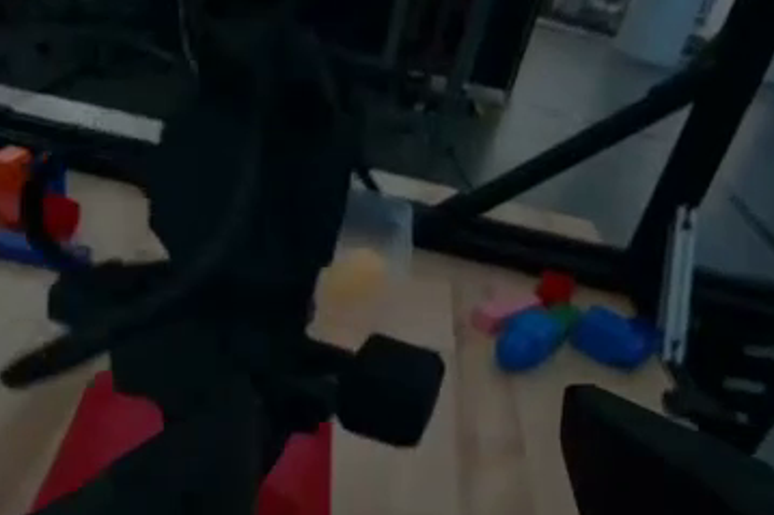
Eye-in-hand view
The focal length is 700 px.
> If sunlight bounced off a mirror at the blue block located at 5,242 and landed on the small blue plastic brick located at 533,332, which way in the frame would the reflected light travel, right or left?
Right.
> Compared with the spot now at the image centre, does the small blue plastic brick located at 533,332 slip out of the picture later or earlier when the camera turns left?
Earlier.
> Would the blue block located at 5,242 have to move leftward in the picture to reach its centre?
No.
